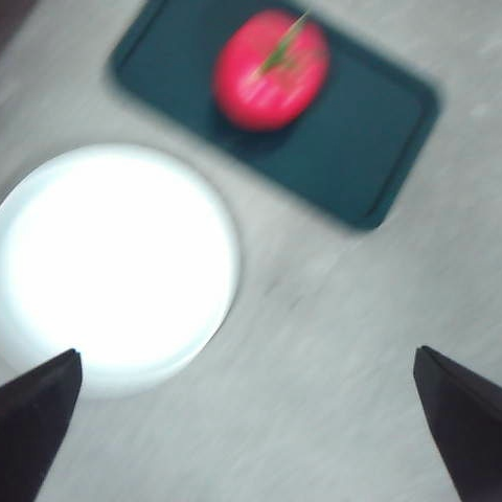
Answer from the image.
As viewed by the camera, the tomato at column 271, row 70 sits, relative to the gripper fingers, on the right.
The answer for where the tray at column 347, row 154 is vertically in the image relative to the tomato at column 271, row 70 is down.
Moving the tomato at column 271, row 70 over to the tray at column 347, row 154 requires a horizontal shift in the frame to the right.
